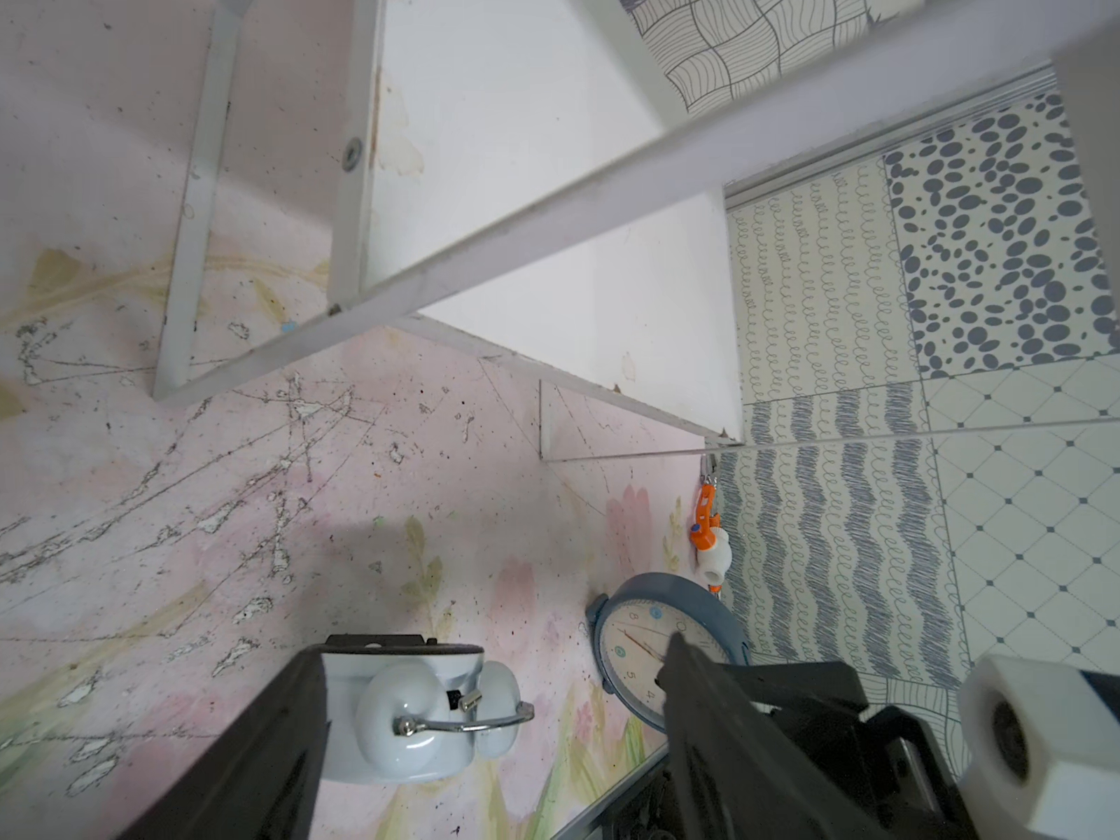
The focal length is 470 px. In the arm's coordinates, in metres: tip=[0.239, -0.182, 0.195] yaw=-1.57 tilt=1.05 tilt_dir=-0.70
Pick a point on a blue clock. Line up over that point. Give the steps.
Blue clock: pixel (659, 605)
Where the gripper would land: (198, 601)
Offset right in the picture: about 0.318 m
Offset up in the picture: about -0.023 m
Picture right, in the arm's axes = (cos(yaw), sin(yaw)) = (cos(-1.57), sin(-1.57)) = (0.001, -1.000)
Picture up, in the arm's axes = (-sin(yaw), cos(yaw)) = (1.000, 0.001)
Move = offset right * picture right + offset up * picture up = 0.318 * (0.001, -1.000) + (-0.023) * (1.000, 0.001) = (-0.023, -0.318) m
Target = tip + move = (0.239, -0.182) + (-0.023, -0.318) = (0.216, -0.500) m
Length of the move = sqrt((-0.023)^2 + (-0.318)^2) = 0.319 m
Lined up already (within 0.02 m)? 0.319 >= 0.02, so no
